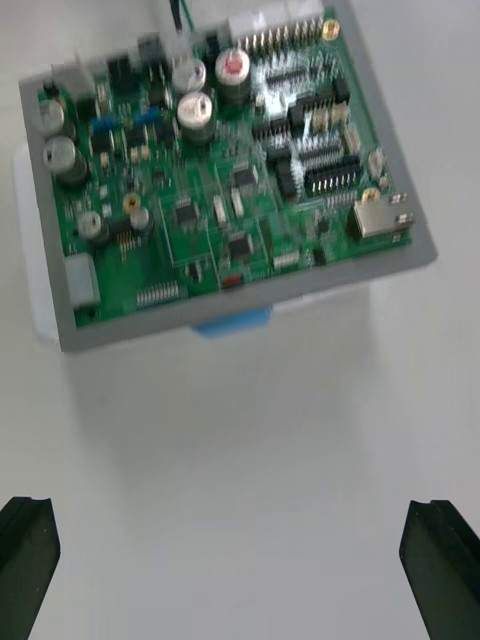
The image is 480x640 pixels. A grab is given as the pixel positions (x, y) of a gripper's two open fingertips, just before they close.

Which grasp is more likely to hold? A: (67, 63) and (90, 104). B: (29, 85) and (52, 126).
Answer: A

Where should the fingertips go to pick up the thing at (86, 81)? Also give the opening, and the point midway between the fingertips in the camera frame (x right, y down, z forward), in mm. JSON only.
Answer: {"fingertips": [[51, 129], [106, 38]], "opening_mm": 59, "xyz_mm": [-83, -127, 209]}

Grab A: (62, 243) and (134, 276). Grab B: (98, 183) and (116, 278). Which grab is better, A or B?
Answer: B

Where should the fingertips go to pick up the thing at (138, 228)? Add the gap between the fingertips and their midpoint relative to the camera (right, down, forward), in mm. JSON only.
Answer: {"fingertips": [[82, 211], [151, 249]], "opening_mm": 43, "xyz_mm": [-60, -46, 199]}

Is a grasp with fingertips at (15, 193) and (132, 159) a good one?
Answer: Yes

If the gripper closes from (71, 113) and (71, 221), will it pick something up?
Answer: No

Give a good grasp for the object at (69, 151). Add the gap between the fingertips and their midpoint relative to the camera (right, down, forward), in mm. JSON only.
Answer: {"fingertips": [[42, 176], [98, 151]], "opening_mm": 32, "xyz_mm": [-86, -83, 205]}

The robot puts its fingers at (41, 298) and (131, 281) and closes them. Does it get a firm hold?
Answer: Yes

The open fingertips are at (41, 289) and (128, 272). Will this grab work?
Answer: Yes

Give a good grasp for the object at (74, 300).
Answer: [[52, 287], [118, 275]]

